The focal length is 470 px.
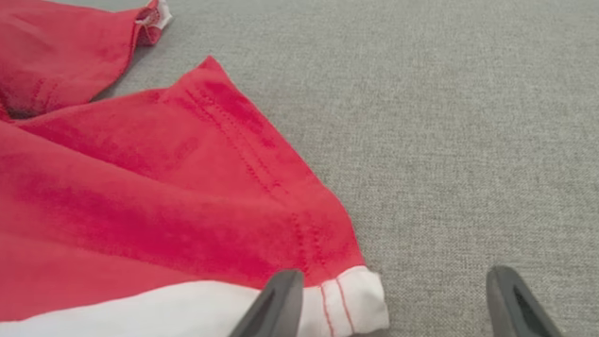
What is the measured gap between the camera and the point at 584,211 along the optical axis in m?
0.149

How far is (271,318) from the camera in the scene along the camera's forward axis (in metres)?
0.092

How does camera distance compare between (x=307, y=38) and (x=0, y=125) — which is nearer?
(x=0, y=125)

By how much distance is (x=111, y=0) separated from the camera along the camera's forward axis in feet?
1.281

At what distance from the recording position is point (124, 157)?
0.641 feet

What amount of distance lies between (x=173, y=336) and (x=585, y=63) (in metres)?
0.227

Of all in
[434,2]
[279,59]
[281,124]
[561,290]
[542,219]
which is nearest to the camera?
[561,290]

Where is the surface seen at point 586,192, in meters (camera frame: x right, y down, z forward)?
(0.105, 0.006, 0.156)

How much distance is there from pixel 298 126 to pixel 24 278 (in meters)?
0.113

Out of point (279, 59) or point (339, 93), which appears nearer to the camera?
point (339, 93)

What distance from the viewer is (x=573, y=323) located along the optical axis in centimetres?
11.8

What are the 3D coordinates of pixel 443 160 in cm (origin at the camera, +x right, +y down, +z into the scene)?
(5.7, -0.5, 18.2)

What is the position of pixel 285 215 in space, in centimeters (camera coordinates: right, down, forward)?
(-0.4, 1.5, 15.6)

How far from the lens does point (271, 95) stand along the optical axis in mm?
237

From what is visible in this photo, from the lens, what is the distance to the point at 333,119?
215 millimetres

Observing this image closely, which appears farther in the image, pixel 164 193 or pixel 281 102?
pixel 281 102

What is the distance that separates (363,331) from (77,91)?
0.594ft

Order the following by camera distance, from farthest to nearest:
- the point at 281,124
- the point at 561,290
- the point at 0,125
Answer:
the point at 281,124
the point at 0,125
the point at 561,290

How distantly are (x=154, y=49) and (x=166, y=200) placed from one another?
6.15 inches

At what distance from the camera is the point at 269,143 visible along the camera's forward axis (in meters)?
0.191

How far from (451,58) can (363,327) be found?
0.564 ft

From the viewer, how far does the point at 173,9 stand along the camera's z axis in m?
0.354

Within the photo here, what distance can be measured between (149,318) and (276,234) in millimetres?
43
